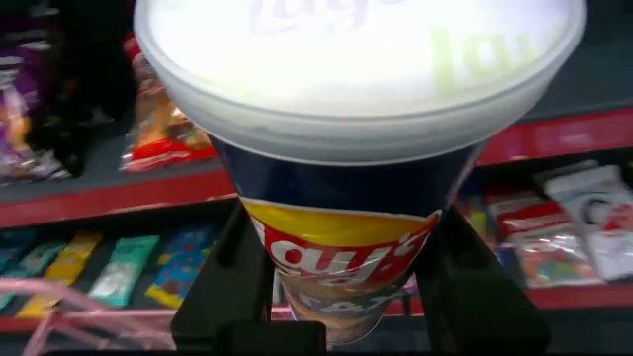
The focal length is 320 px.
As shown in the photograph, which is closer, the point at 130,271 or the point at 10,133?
the point at 10,133

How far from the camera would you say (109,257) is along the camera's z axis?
0.967m

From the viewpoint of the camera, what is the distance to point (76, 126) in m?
0.620

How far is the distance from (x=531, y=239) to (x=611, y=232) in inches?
5.61

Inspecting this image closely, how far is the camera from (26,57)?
1.725ft

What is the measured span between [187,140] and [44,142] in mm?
284

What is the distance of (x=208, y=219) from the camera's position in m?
0.951

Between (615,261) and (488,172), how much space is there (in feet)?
0.957

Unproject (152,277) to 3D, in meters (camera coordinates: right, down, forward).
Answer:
(-0.459, 0.255, 0.891)

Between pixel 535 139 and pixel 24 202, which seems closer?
pixel 535 139

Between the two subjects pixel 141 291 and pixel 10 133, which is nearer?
pixel 10 133

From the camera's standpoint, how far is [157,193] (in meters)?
0.461

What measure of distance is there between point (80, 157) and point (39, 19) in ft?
0.869

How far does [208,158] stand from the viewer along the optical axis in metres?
0.451

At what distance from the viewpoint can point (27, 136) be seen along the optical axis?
0.513 metres

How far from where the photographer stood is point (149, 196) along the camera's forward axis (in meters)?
0.465

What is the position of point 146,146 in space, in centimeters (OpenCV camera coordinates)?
(-25.4, -5.8, 47.6)

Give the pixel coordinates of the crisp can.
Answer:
[345, 198]
